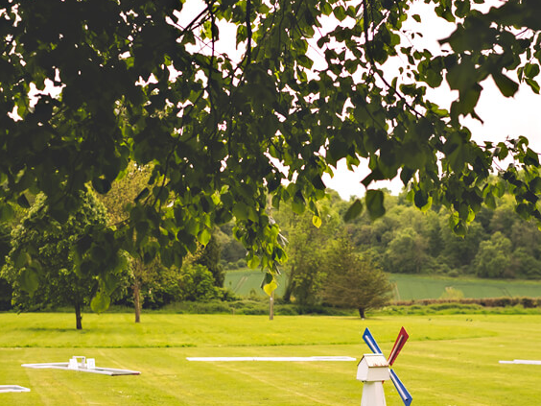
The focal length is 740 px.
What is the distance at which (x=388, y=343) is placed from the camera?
1506 inches

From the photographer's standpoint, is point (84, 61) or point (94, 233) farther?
point (94, 233)

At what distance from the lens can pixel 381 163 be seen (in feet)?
13.3

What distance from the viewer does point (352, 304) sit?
63.4m

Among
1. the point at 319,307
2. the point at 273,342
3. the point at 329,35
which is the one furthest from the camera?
the point at 319,307

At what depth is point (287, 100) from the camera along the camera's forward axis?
7545 millimetres

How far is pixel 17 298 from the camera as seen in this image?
3490cm

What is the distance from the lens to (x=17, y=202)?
6.18 meters

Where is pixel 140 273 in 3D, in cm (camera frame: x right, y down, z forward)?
(-811, 440, 4674)

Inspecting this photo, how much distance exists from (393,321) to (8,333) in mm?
32072

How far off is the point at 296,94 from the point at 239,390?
43.4 feet

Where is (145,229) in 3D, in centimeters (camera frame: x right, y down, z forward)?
(-99, 21, 592)

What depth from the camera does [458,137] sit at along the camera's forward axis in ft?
15.8

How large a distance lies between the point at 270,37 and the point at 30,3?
2809 mm

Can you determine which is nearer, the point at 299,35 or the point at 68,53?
the point at 68,53

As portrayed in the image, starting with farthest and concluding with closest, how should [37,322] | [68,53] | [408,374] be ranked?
1. [37,322]
2. [408,374]
3. [68,53]

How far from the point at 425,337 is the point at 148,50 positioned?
38.2 m

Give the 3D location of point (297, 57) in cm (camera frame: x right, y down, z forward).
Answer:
(31, -163, 830)

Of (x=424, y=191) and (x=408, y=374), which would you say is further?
(x=408, y=374)

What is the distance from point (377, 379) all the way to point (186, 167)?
25.5 feet

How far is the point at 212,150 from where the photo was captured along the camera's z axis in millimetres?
6638

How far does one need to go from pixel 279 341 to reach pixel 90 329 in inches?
457

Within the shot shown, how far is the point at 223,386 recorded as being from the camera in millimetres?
20546
